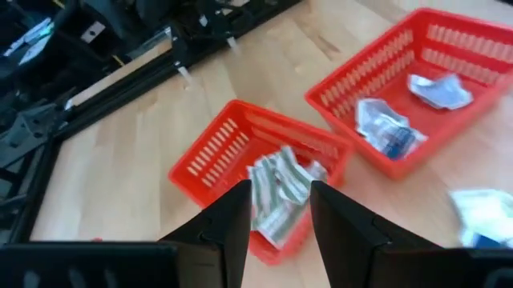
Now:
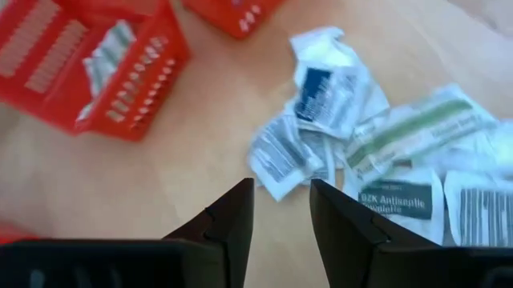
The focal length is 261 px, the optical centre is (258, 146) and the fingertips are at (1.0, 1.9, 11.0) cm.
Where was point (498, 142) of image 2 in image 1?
out of view
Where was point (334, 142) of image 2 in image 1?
out of view
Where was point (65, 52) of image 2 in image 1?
[231, 157]
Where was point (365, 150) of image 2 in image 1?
out of view
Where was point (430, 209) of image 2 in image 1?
out of view
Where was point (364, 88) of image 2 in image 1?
out of view
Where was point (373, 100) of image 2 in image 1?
out of view
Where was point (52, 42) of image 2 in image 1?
[225, 149]
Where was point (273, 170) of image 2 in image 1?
out of view
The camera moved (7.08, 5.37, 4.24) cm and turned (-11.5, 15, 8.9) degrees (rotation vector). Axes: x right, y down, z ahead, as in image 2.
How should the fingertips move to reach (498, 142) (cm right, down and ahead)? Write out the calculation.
Same point in image 1: out of view, so can't triangulate
Depth ≈ 13.7 cm
Right of the camera ≈ 12.8 cm
Down from the camera ≈ -0.2 cm
From the fingertips = (right, down, depth) - fingertips = (12.8, -0.2, 13.7) - (1.0, 1.9, 11.0) = (11.8, -2.1, 2.7) cm
Between the fingers? no
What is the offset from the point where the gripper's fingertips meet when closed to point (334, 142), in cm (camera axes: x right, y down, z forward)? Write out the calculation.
Same point in image 1: out of view, so can't triangulate
Depth ≈ 16.0 cm
Right of the camera = (x - centre x) · depth / focal length = (334 - 258) · 16.0 / 261 = 4.7 cm
Down from the camera = (y - centre y) · depth / focal length = (142 - 146) · 16.0 / 261 = -0.2 cm
From the fingertips = (right, down, depth) - fingertips = (4.7, -0.2, 16.0) - (1.0, 1.9, 11.0) = (3.7, -2.1, 5.0) cm
Between the fingers? no
